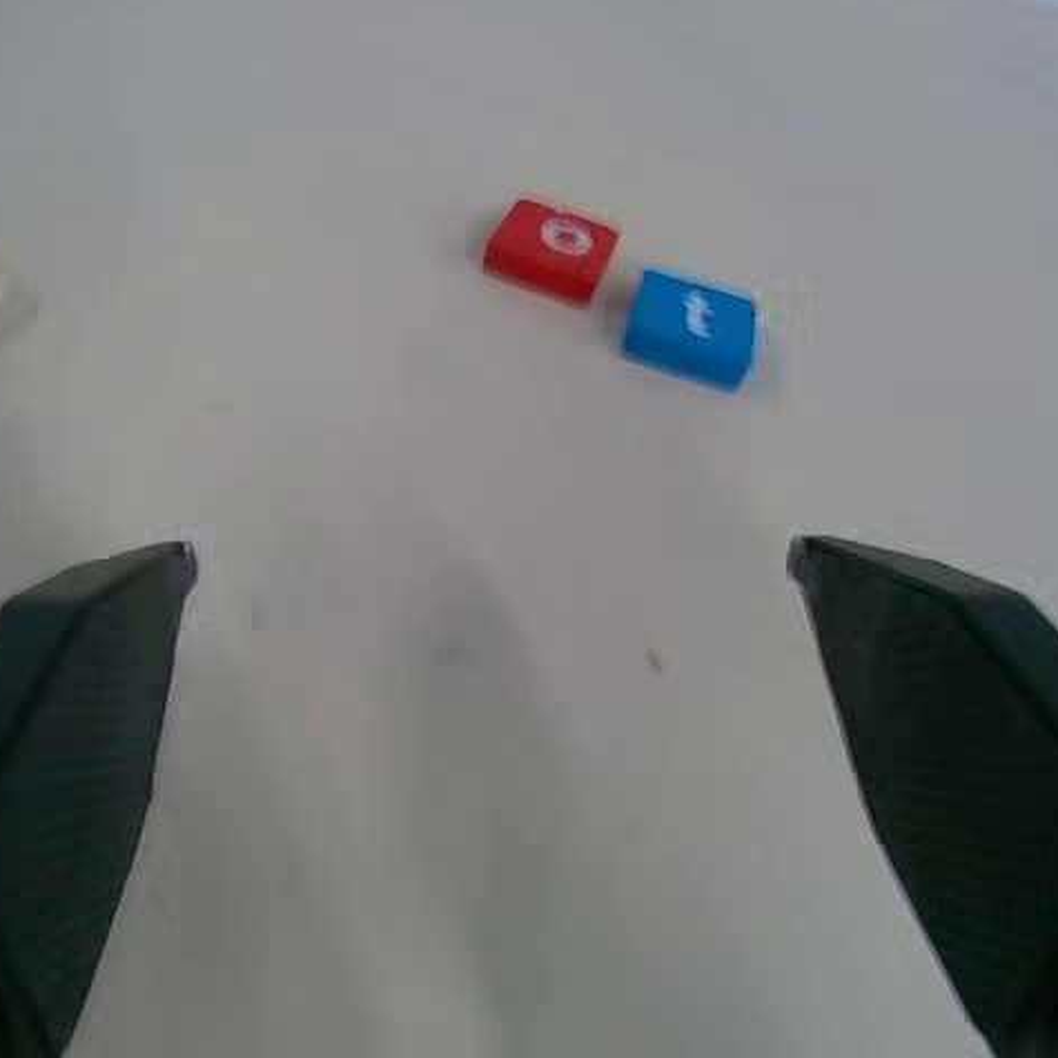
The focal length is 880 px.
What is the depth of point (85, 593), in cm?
7.6
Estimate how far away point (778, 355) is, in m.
0.250
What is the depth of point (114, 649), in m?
0.079
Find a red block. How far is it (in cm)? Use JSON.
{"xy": [551, 250], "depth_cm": 25.3}
